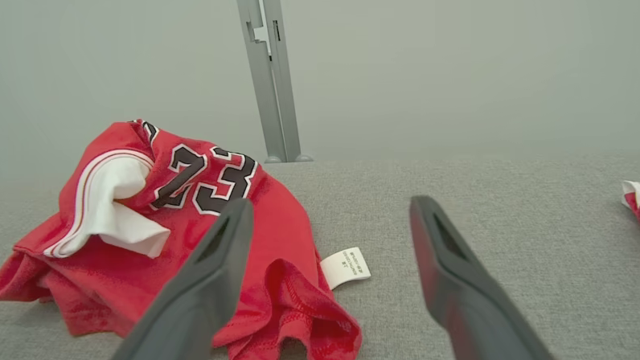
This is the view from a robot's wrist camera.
Operator: Distance of pixel (263, 65) from the lens? Report lengths in meters. Tell me briefly.
Robot: Looking through the camera, pixel (263, 65) is about 0.739 meters away.
Operator: Distance of pixel (469, 322) from the lens? Report lengths in meters. Tell me briefly.
Robot: Looking through the camera, pixel (469, 322) is about 0.073 meters away.
Operator: Distance of pixel (597, 317) from the lens? Report lengths in meters. Tell me briefly.
Robot: Looking through the camera, pixel (597, 317) is about 0.238 meters away.
Operator: Distance of pixel (566, 159) from the lens? Report lengths in meters. Tell me briefly.
Robot: Looking through the camera, pixel (566, 159) is about 0.428 meters away.
